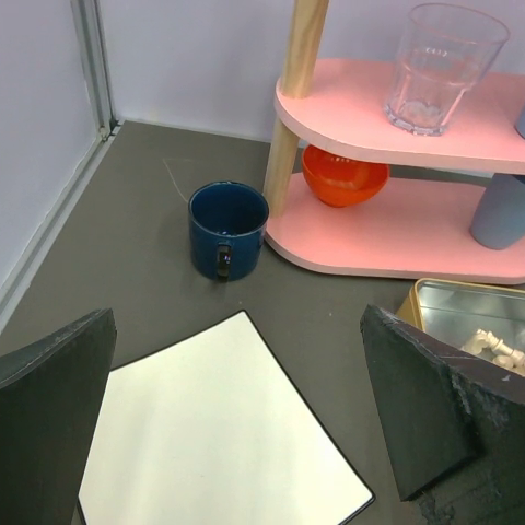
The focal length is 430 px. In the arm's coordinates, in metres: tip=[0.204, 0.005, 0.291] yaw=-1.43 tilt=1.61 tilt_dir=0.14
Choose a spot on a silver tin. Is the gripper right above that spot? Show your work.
Silver tin: at (447, 298)
Where the gripper would land: (208, 506)
Offset right in the image: about 0.263 m
Offset up in the image: about 0.215 m
Image right, in the arm's axes = (cos(yaw), sin(yaw)) = (cos(-1.43), sin(-1.43)) = (0.140, -0.990)
Image up, in the arm's axes = (-sin(yaw), cos(yaw)) = (0.990, 0.140)
Move = offset right * image right + offset up * image up = 0.263 * (0.140, -0.990) + 0.215 * (0.990, 0.140) = (0.250, -0.230) m
New position = tip + move = (0.204, 0.005) + (0.250, -0.230) = (0.454, -0.225) m
Distance to move = sqrt(0.250^2 + (-0.230)^2) = 0.340 m
Lined up (within 0.02 m)? 0.340 >= 0.02, so no
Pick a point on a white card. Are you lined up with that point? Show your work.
White card: at (207, 428)
Where the gripper would land: (208, 506)
Offset right in the image: about -0.004 m
Offset up in the image: about 0.063 m
Image right, in the arm's axes = (cos(yaw), sin(yaw)) = (cos(-1.43), sin(-1.43)) = (0.140, -0.990)
Image up, in the arm's axes = (-sin(yaw), cos(yaw)) = (0.990, 0.140)
Move = offset right * image right + offset up * image up = -0.004 * (0.140, -0.990) + 0.063 * (0.990, 0.140) = (0.062, 0.013) m
New position = tip + move = (0.204, 0.005) + (0.062, 0.013) = (0.266, 0.018) m
Distance to move = sqrt(0.062^2 + 0.013^2) = 0.063 m
Lined up (within 0.02 m)? 0.063 >= 0.02, so no
